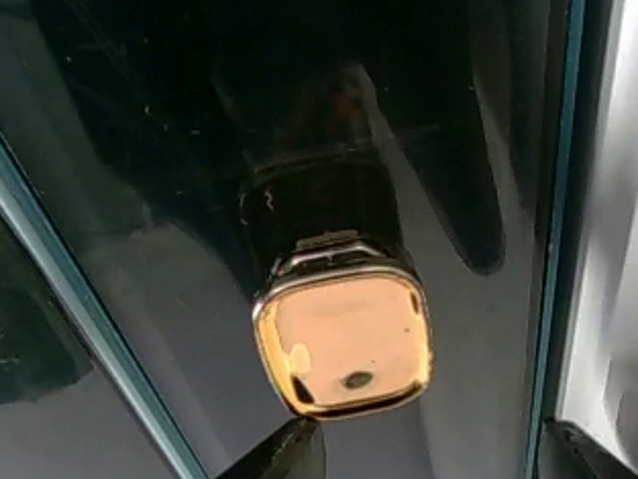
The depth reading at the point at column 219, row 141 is 113 mm.
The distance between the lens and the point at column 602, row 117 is 121 mm.
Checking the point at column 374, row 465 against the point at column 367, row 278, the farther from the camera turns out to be the point at column 374, row 465.
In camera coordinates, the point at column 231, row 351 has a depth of 144 mm.
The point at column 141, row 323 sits 136 mm from the camera.
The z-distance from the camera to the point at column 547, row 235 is 134 mm.
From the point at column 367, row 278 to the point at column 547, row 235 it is 36 mm.
